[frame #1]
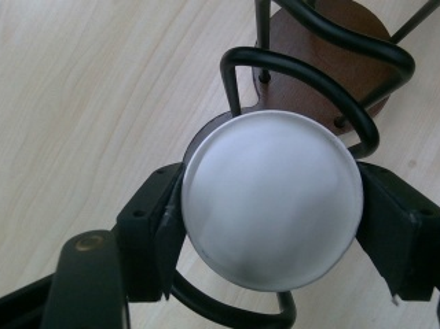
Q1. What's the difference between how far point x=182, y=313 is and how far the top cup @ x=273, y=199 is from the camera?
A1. approximately 144 millimetres

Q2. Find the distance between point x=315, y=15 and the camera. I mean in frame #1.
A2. approximately 101 millimetres

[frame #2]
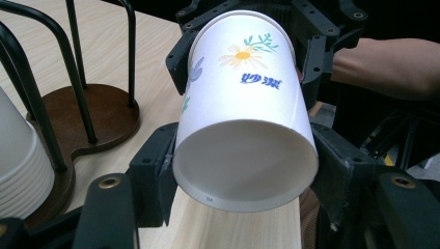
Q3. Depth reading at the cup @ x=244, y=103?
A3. approximately 69 millimetres

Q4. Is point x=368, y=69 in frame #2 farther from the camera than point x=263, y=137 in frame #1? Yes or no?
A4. yes

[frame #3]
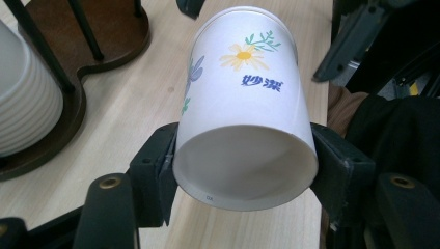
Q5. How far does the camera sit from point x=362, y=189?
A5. approximately 62 millimetres

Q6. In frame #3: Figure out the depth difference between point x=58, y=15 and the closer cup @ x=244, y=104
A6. approximately 138 millimetres

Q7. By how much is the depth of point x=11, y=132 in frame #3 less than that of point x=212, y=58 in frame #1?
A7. 106 millimetres

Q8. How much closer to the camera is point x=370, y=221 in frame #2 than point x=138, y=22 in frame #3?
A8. 155 millimetres

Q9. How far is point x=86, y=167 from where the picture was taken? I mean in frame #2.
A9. approximately 208 millimetres

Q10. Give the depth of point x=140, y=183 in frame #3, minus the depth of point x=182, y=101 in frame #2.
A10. -246 millimetres

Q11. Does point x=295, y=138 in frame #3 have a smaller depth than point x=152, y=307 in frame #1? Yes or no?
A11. yes

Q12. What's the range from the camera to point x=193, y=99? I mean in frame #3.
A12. approximately 76 millimetres

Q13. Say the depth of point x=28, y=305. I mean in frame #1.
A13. approximately 64 millimetres

